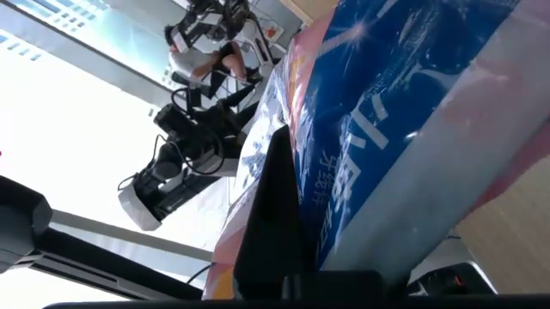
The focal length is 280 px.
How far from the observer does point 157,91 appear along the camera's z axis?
115.93 inches

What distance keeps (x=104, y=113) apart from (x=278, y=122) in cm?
286.6

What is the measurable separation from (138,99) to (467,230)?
308.6 centimetres

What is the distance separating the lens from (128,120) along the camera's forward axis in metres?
2.64

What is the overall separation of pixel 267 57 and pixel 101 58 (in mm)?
1731

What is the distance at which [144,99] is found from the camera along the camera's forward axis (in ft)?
9.65

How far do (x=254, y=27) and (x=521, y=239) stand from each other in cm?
183.7

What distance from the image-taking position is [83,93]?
2471 mm

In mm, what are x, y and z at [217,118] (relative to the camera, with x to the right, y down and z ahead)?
(-120, -72, 593)

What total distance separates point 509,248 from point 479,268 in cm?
4.3

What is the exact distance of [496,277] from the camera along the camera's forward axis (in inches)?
13.18

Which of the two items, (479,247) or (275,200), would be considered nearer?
(275,200)

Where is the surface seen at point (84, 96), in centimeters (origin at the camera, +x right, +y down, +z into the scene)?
(-167.8, -49.8, 246.6)

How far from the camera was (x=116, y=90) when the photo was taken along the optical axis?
2.68 metres

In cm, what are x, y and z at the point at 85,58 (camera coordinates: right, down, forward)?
(-176.5, -87.9, 260.4)

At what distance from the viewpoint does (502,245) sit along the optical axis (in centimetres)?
34.2

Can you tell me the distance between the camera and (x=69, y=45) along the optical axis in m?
2.51

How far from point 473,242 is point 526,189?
0.09 m

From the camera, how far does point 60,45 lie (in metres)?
2.48
